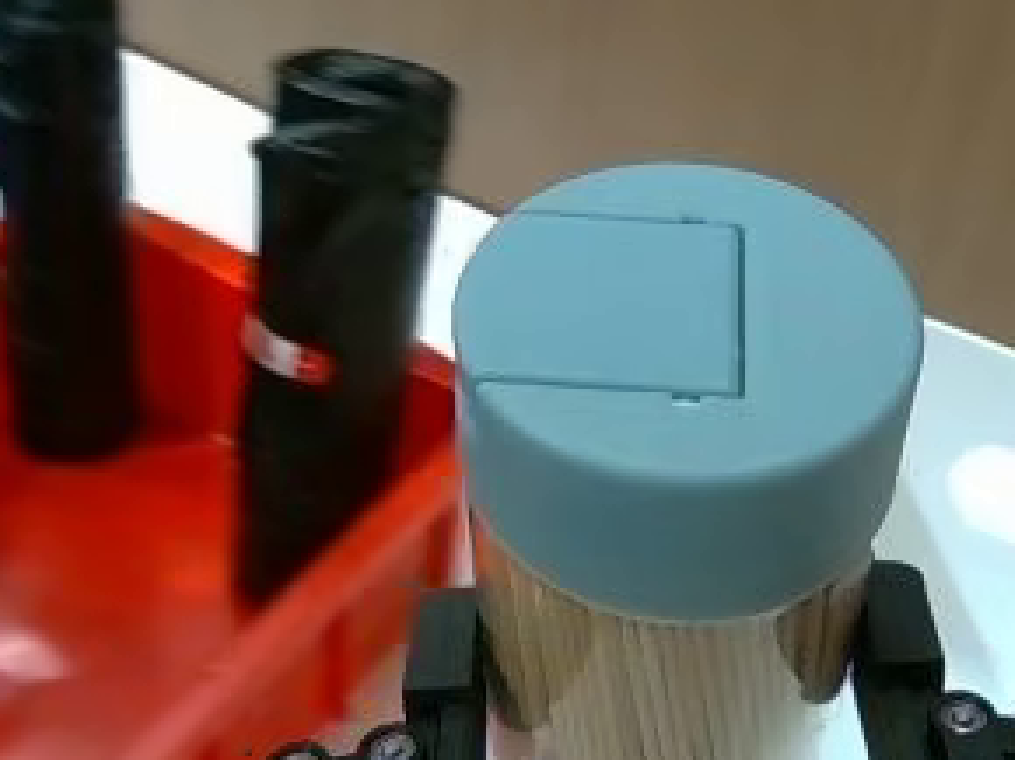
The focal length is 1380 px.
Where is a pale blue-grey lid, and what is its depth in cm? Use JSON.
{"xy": [687, 337], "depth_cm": 12.8}
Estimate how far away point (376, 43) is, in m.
0.59
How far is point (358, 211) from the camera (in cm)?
33.6
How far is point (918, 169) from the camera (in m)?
0.49
